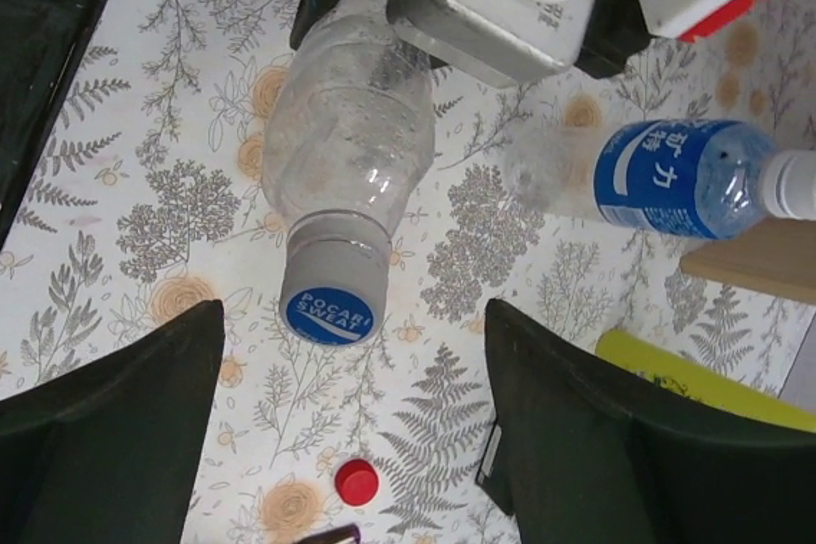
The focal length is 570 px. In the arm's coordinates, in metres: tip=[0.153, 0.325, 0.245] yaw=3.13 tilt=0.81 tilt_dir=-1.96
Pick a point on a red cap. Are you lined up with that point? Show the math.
Red cap: at (358, 480)
Going straight down, the gripper lands at: (339, 298)
Gap right in the picture ≈ 0.086 m
Gap up in the picture ≈ -0.193 m
Picture right, in the arm's axes = (cos(yaw), sin(yaw)) = (cos(3.13), sin(3.13)) = (-1.000, 0.012)
Picture up, in the arm's axes = (-sin(yaw), cos(yaw)) = (-0.012, -1.000)
Move = gap right × picture right + gap up × picture up = 0.086 × (-1.000, 0.012) + (-0.193) × (-0.012, -1.000) = (-0.084, 0.194) m
Target = tip + move = (0.153, 0.325) + (-0.084, 0.194) = (0.069, 0.519) m
Distance to move = √((-0.084)² + 0.194²) = 0.211 m
Lined up (within 0.02 m)? 0.211 ≥ 0.02, so no
